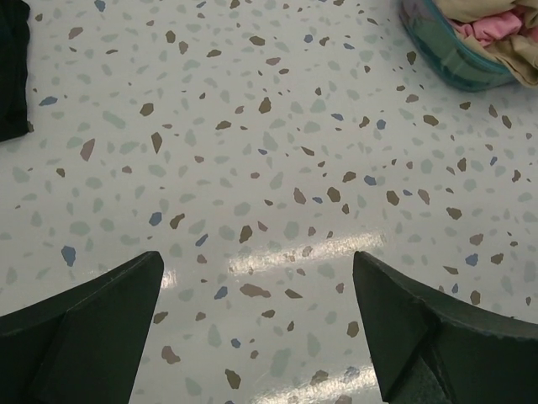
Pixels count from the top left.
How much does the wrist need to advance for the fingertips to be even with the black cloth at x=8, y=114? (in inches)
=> 8.9 in
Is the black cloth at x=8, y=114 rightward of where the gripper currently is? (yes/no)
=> No
